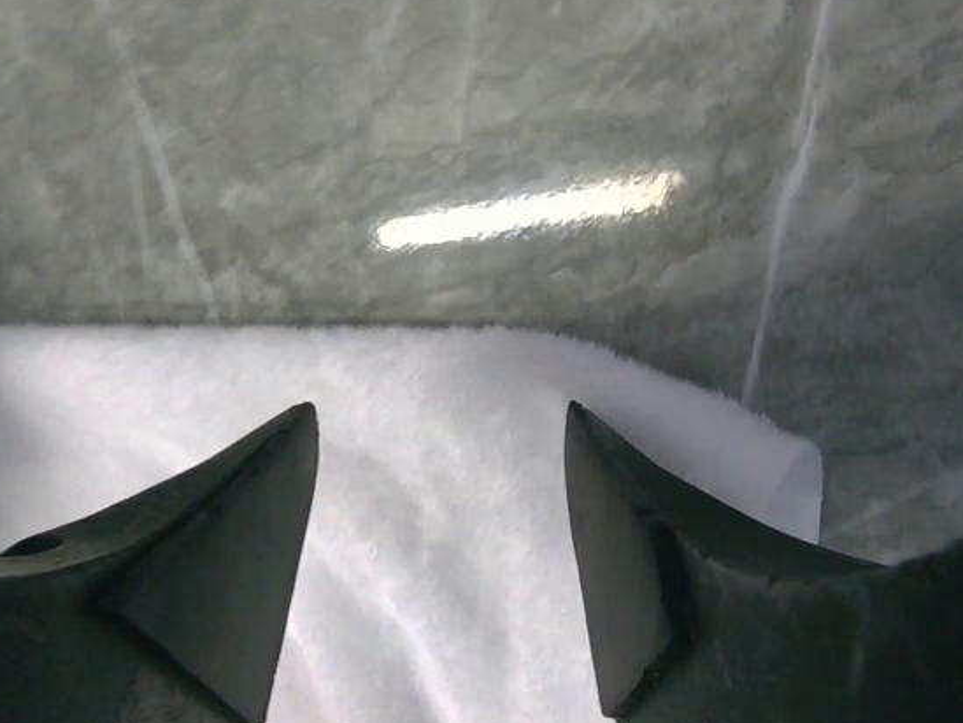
### Can you tell me the distance from the gripper's fingers to the white towel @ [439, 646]? Tell me briefly.
Looks like 8.6 centimetres.

